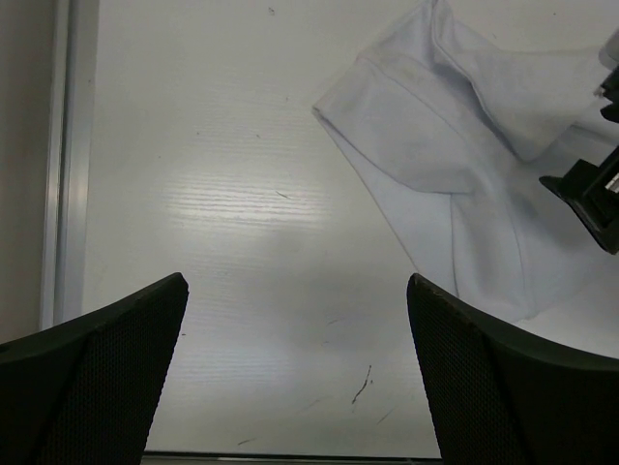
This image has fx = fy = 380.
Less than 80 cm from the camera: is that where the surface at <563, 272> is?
yes
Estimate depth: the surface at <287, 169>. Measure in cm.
35.1
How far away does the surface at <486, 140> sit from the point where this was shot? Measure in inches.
14.3
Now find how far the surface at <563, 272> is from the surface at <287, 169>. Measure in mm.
288
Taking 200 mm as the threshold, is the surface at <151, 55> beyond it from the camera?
yes
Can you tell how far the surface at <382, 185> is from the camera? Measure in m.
0.357
